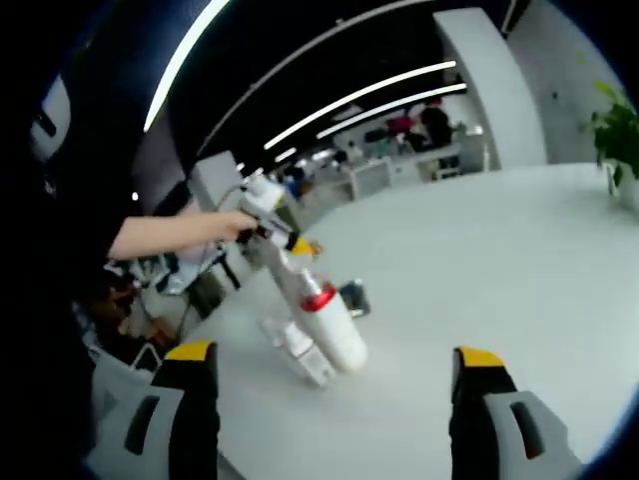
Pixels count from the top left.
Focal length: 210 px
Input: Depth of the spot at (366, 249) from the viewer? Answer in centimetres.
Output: Close to 57.1 centimetres.
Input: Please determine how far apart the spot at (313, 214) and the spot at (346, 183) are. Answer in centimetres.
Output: Roughly 68.3 centimetres.
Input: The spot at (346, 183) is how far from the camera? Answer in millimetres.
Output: I'd estimate 2569 millimetres.
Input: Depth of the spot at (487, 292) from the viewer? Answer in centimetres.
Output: It's about 25.7 centimetres away.
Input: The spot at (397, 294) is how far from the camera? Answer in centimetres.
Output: About 35.7 centimetres from the camera.
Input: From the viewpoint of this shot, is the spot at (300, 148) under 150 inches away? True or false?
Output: false
